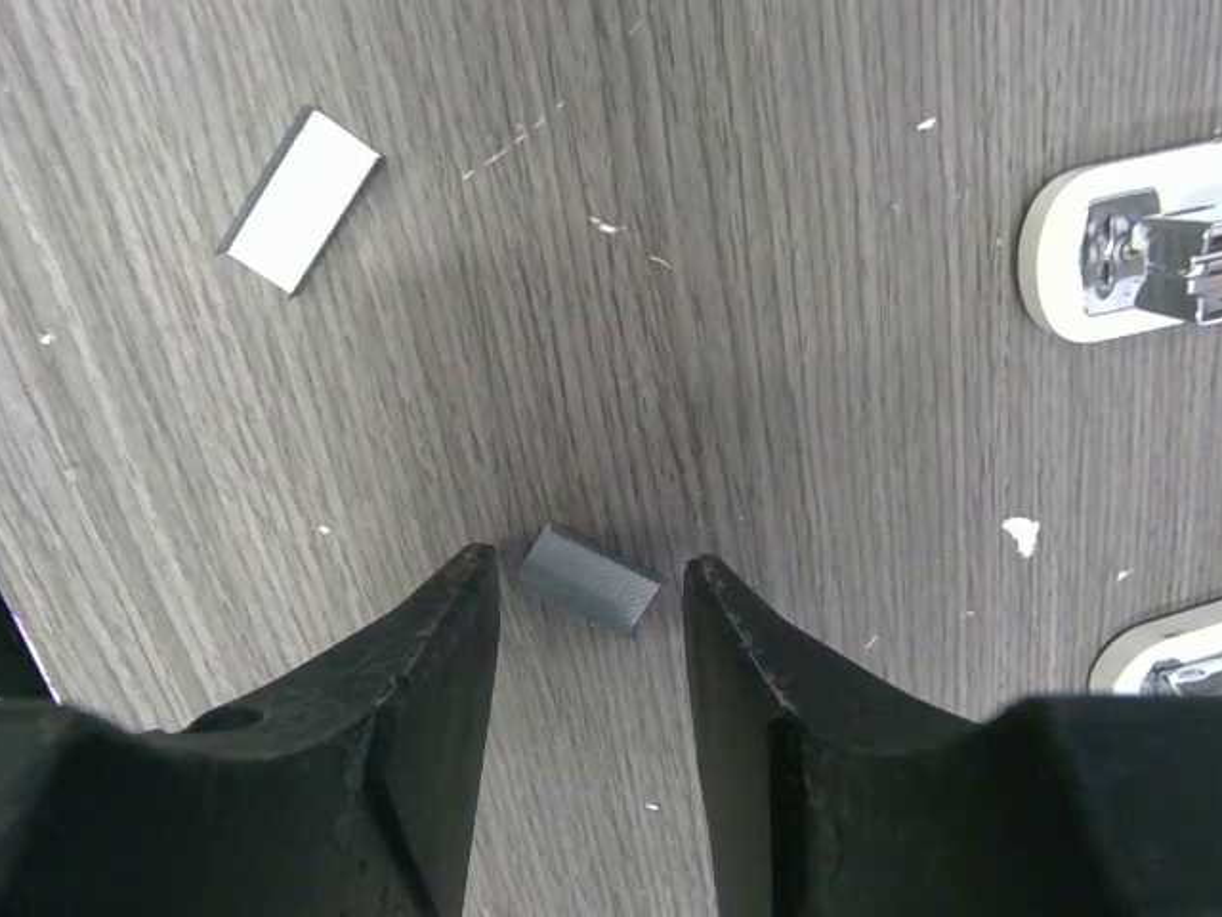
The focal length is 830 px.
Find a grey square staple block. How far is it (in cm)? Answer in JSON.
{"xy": [571, 574], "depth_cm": 15.4}
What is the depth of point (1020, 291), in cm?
14.8
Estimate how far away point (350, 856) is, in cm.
6.1
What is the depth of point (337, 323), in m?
0.136
